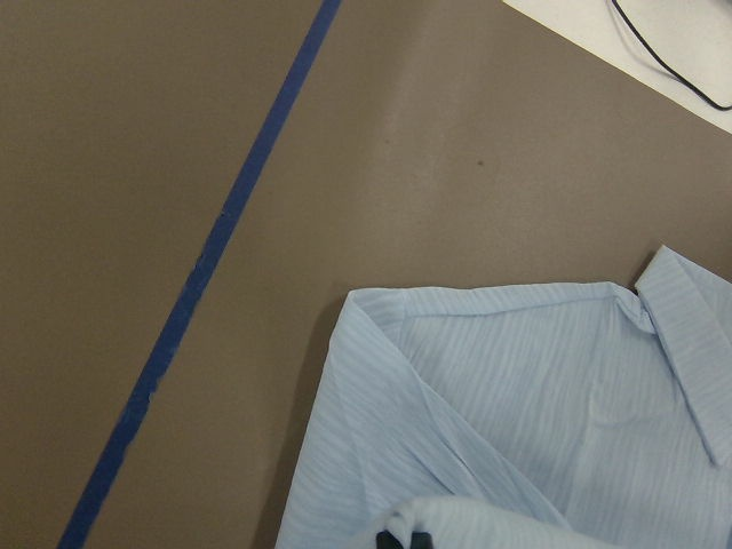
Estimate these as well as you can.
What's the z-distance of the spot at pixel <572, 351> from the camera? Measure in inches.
That's 12.4 in.
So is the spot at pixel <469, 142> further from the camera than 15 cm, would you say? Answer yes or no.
yes
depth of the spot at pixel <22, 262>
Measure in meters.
Looks like 0.246 m.
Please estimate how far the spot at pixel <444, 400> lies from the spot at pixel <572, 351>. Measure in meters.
That's roughly 0.088 m.
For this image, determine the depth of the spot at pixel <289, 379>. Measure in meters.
About 0.268 m.
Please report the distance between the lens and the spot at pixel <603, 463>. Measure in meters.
Maybe 0.308 m.
